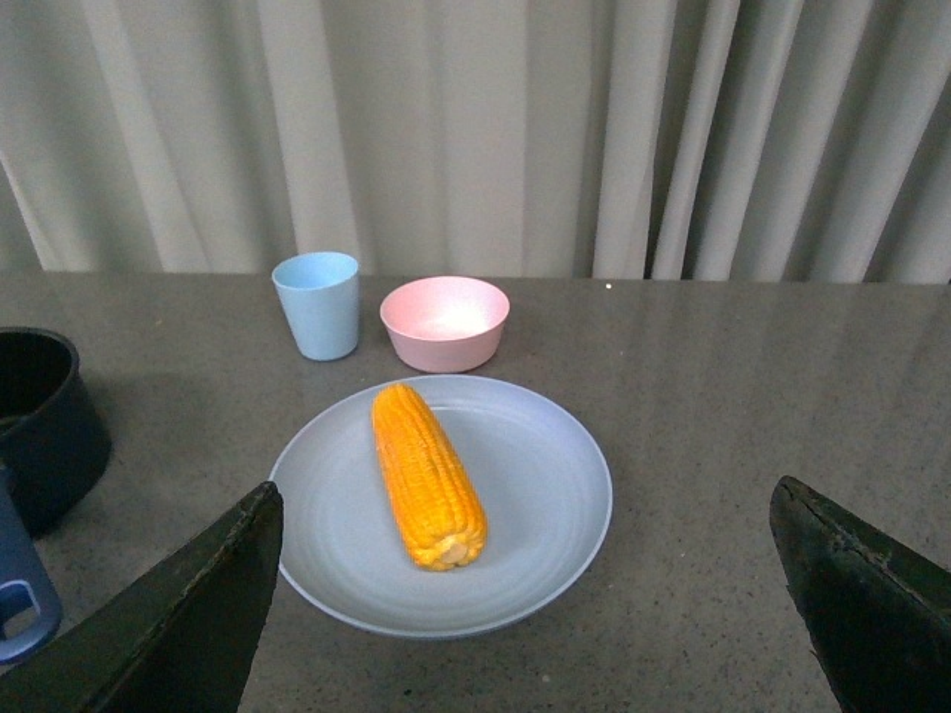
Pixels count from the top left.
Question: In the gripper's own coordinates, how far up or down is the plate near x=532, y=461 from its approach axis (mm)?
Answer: down by 211

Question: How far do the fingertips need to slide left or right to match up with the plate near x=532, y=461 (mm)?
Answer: right by 33

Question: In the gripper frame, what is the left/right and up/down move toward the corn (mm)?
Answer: left by 33, then down by 175

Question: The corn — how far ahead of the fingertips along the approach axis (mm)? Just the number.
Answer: 185

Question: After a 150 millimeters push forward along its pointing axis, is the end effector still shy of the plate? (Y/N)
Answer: Y.

